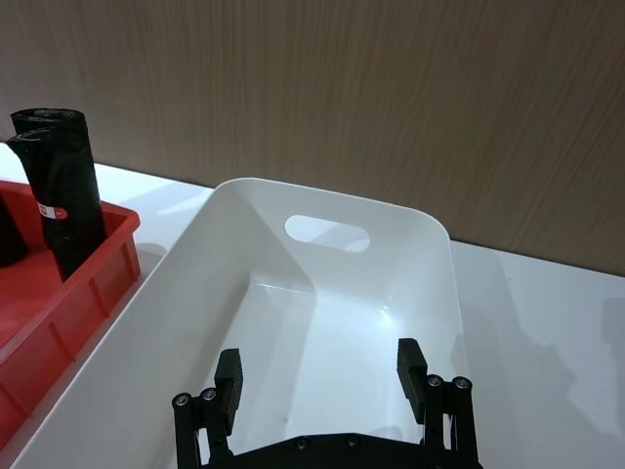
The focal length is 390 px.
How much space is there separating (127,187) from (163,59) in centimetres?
17.1

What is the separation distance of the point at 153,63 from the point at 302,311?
0.322m

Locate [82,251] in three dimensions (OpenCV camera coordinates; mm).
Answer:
(-198, 14, 330)

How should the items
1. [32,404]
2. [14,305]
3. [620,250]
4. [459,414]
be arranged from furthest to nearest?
[620,250] → [14,305] → [32,404] → [459,414]

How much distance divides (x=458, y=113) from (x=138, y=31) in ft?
1.153

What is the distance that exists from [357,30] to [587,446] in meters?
0.403

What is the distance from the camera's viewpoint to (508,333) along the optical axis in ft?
1.235

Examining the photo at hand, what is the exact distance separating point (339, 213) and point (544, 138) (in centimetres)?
23.0

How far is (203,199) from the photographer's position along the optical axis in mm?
502

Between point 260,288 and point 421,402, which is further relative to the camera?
point 260,288

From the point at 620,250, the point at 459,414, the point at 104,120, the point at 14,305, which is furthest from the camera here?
the point at 104,120

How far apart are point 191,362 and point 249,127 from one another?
27.6 cm

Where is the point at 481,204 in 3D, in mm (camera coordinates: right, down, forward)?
(200, -36, 448)

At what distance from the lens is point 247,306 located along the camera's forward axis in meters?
0.372

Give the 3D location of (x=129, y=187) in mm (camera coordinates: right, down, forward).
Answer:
(-237, -63, 501)

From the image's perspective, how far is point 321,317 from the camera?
1.197 feet

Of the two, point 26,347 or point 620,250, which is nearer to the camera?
point 26,347

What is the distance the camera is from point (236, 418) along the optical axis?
29.1 cm

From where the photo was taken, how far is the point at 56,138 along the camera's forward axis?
0.909 ft

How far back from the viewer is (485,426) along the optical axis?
0.303 m

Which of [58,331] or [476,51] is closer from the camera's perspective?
[58,331]

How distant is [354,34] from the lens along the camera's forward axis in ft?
1.202

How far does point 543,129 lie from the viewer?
1.245 ft
